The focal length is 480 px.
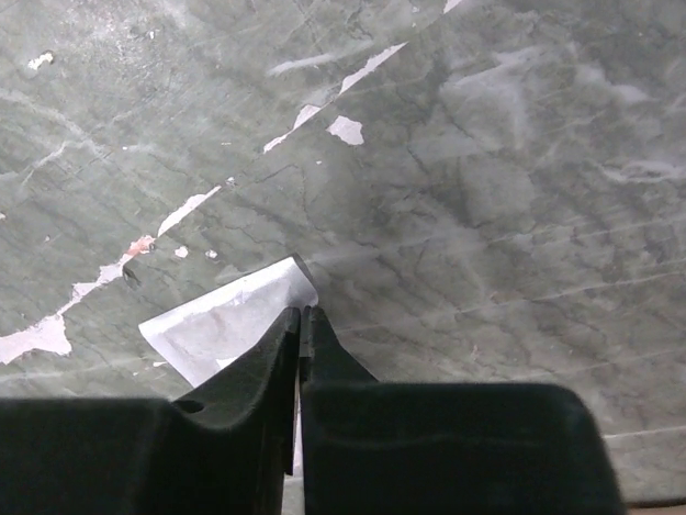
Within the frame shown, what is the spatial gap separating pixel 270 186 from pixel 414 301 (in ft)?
0.185

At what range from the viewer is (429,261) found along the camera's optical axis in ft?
0.455

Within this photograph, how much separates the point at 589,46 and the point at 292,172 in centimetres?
7.4

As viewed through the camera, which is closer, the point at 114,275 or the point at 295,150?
the point at 295,150

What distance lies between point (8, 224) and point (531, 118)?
0.476 ft

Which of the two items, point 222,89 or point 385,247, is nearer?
point 222,89

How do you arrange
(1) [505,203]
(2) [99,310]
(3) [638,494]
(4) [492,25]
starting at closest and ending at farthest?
(4) [492,25]
(1) [505,203]
(2) [99,310]
(3) [638,494]

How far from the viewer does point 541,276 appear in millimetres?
141

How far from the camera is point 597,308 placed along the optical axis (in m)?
0.148

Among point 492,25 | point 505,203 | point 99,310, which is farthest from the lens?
point 99,310

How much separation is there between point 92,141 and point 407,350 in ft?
0.368

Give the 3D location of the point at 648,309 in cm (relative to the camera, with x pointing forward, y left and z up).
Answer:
(14.8, -9.2, -1.6)

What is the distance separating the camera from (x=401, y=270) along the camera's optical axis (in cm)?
14.1

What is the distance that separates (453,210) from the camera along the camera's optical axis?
0.129 meters

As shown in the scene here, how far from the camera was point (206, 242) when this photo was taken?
0.135m

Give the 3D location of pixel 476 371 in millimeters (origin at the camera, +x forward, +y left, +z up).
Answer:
(164, -45, -39)

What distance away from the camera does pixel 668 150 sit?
0.120 metres

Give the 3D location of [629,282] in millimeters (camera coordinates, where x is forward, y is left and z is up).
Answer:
(142, -84, -7)

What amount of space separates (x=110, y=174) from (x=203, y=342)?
0.204 feet

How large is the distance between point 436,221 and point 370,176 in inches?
0.89

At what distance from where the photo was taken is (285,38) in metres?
0.105

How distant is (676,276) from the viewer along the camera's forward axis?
0.141 m
